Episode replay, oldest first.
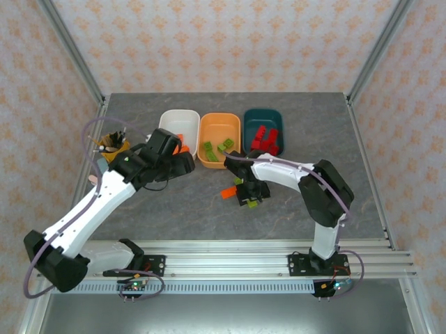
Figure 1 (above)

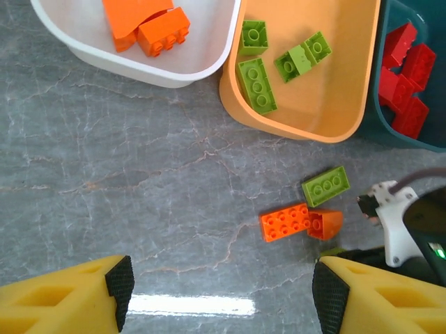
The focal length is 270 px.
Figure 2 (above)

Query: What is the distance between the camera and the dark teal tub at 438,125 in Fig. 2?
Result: 38.3 centimeters
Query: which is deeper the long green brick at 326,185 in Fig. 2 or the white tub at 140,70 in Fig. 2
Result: the long green brick
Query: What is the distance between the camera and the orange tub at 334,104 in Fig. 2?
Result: 33.9 centimeters
